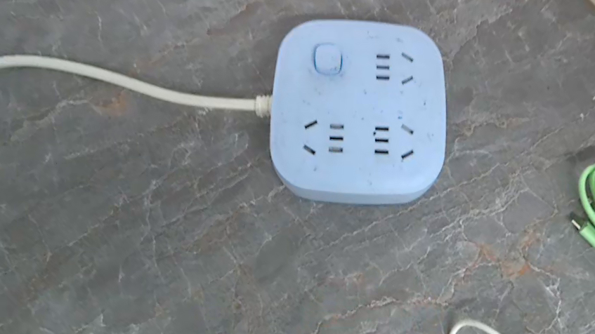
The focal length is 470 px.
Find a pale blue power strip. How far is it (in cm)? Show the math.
Location: (357, 94)
Opposite edges: (354, 203), (362, 21)
Size in pixels = √((362 − 354)² + (203 − 21)²) = 182 px
True size ≈ 9.9 cm
Distance = focal length × true size / size in pixels = 470 × 9.9 / 182 = 25.6 cm
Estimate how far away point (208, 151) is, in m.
0.28
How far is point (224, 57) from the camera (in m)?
0.29
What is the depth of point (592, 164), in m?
0.27
